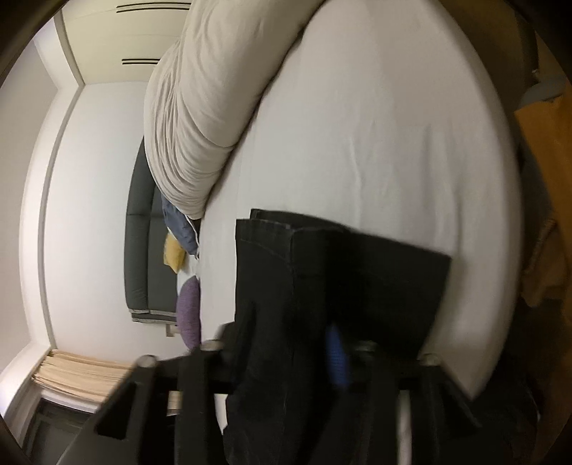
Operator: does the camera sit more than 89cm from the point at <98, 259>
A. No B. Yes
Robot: B. Yes
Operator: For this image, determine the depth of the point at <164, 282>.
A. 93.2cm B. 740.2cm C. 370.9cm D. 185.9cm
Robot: D. 185.9cm
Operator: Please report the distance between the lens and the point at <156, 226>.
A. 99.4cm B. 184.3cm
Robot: B. 184.3cm
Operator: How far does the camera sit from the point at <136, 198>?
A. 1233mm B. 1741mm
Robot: B. 1741mm
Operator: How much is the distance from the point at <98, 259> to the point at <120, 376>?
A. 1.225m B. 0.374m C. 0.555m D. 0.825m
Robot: A. 1.225m
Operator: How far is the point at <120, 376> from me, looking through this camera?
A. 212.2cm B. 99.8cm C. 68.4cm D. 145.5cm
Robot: D. 145.5cm
